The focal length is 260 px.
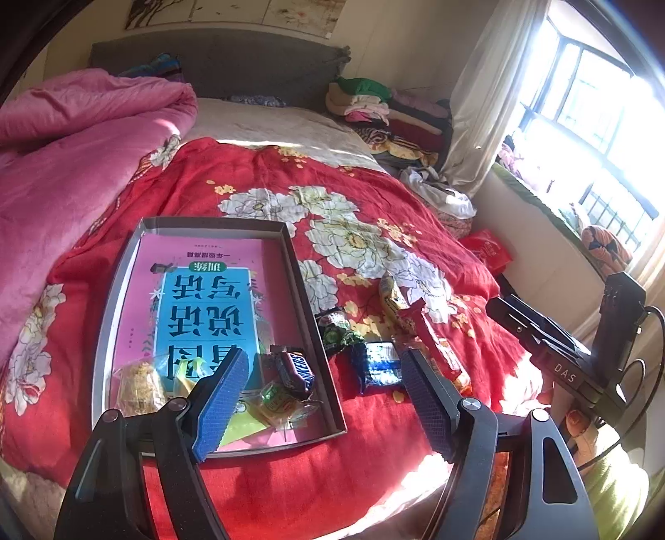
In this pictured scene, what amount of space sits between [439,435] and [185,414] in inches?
3.33

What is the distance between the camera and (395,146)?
61.20 inches

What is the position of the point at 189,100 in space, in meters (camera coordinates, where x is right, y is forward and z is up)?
(-0.508, 0.661, 0.680)

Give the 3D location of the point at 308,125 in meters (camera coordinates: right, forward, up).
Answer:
(-0.097, 1.128, 0.812)

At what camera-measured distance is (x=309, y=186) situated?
0.57 metres

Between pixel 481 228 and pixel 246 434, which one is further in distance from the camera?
pixel 481 228

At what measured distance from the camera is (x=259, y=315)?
0.29 meters

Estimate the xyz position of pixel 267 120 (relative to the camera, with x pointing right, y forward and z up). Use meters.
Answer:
(-0.287, 1.036, 0.797)

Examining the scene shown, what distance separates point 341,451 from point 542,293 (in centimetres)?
170.3

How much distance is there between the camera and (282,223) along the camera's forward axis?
376 millimetres

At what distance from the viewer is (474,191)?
152.8 cm

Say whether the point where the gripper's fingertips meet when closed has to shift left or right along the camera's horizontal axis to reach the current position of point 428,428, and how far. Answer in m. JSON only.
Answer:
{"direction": "right", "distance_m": 0.038}

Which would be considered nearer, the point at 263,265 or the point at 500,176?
the point at 263,265

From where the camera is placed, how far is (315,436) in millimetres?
211

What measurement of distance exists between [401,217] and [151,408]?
60.4cm

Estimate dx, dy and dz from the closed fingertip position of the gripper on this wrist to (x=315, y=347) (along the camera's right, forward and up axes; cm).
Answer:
(-1.2, 13.0, -3.0)

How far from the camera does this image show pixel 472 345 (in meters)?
0.34

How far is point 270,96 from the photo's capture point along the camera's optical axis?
1.51 m

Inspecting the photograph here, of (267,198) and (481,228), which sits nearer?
(267,198)

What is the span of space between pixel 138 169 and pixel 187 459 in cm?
56.9

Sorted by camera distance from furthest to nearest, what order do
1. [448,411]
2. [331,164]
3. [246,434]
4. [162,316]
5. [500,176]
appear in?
[500,176] → [331,164] → [162,316] → [246,434] → [448,411]

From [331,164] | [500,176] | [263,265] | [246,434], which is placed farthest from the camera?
[500,176]

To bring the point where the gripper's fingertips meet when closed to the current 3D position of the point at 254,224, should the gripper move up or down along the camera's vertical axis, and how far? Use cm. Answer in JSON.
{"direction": "up", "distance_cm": 12.4}

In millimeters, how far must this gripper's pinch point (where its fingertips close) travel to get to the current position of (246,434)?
118

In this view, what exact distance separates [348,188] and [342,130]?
34.82 inches

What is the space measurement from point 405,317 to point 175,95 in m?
0.98

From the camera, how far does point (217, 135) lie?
2.358 feet
